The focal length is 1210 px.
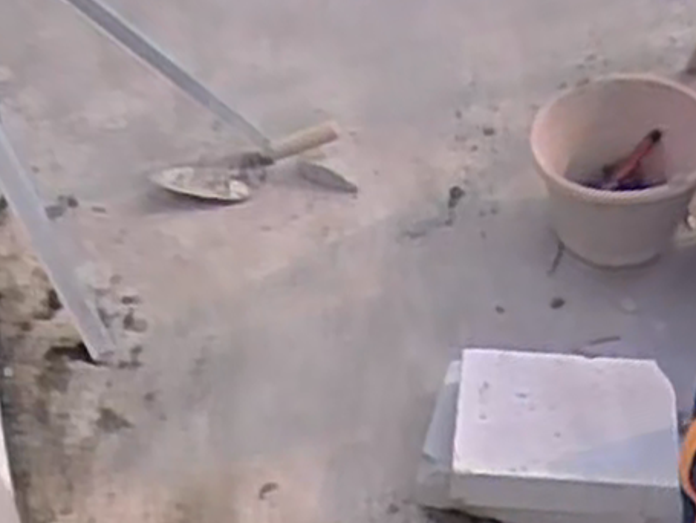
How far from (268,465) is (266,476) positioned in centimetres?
2.1

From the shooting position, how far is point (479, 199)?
221.1cm

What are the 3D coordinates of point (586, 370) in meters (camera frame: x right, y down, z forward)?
(0.329, 0.151, 1.644)

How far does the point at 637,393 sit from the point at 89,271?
3.133ft

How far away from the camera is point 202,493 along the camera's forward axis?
5.786 ft

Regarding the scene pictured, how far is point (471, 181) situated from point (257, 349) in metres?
0.57

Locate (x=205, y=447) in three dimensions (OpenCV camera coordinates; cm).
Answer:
(-21.3, 28.1, 182.7)

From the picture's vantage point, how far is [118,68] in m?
2.50

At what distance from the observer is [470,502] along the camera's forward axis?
1587 mm

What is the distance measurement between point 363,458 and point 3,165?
0.78m

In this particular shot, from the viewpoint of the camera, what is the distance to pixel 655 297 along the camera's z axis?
6.344ft

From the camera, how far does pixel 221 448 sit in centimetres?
182.5

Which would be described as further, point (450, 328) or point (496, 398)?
point (450, 328)

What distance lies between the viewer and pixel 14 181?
200.5 cm

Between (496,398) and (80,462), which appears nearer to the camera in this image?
(496,398)

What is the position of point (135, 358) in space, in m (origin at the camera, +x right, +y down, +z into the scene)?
(-0.338, 0.157, 1.959)

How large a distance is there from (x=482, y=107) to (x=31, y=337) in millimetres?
997

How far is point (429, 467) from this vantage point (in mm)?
1639

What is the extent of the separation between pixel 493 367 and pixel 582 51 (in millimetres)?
1190

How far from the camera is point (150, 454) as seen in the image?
1.81 meters
